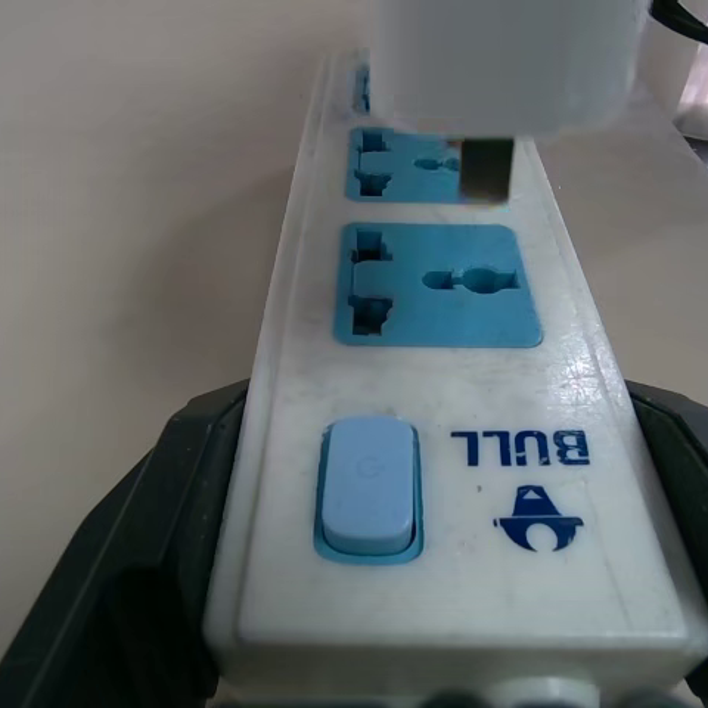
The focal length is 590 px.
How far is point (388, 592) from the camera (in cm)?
6.4
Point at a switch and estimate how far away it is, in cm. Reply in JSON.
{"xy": [368, 494], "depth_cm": 6.9}
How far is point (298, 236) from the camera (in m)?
0.110
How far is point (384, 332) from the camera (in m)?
0.091
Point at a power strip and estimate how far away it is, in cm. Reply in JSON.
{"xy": [549, 586], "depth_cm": 6.4}
